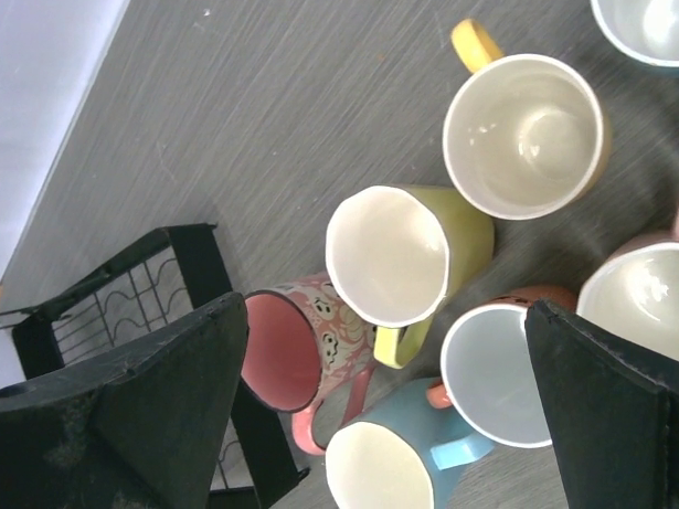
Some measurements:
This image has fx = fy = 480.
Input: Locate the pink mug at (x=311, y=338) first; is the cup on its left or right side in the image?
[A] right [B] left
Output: [A]
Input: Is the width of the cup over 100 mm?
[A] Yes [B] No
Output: [B]
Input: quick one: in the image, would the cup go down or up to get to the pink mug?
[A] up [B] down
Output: [B]
